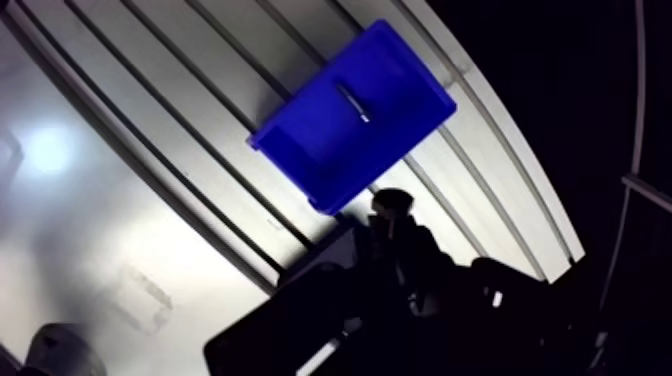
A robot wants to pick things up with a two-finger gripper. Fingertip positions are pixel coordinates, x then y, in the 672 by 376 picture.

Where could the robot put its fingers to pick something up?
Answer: [[342, 112], [364, 92]]

